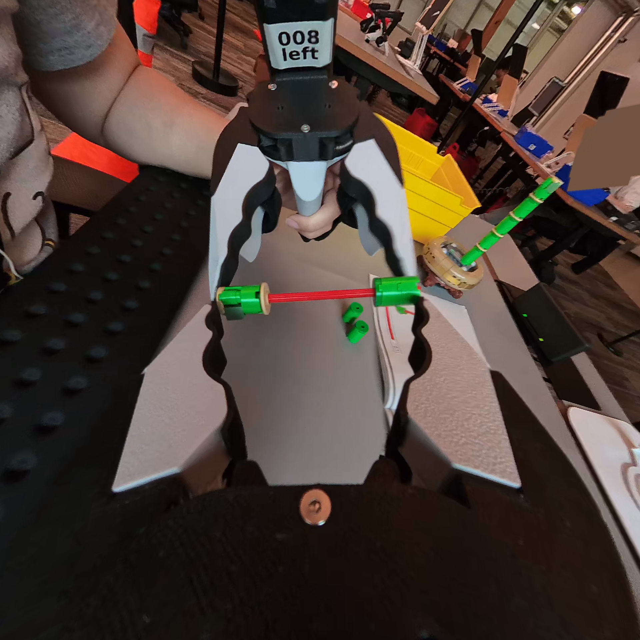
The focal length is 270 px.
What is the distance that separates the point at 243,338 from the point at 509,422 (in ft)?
0.709

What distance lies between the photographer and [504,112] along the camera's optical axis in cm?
288.8

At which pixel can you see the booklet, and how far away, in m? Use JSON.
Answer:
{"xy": [391, 349], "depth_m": 0.306}

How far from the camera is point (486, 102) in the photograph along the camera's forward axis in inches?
118.94

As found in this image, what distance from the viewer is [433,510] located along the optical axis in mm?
50

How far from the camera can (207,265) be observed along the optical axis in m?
0.280

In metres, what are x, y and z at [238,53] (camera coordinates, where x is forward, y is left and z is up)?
(3.069, 0.932, 3.046)

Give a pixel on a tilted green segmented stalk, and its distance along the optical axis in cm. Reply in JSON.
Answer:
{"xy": [509, 221], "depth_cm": 34.4}

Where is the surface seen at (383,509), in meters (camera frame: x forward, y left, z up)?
(0.050, -0.012, -0.035)

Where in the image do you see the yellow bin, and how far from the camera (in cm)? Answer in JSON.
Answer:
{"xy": [429, 187], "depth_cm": 41.2}

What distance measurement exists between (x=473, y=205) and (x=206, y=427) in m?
0.512

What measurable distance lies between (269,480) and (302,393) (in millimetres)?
72

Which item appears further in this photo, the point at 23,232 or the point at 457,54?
the point at 457,54

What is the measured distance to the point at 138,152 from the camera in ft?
0.973

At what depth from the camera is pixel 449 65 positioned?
4425mm

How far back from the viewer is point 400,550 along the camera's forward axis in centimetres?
4.5

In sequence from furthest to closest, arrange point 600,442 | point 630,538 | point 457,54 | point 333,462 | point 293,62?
point 457,54
point 600,442
point 630,538
point 333,462
point 293,62

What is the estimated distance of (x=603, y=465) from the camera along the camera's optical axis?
33.9 centimetres

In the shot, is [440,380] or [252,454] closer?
[440,380]

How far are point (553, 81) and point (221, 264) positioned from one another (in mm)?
4538
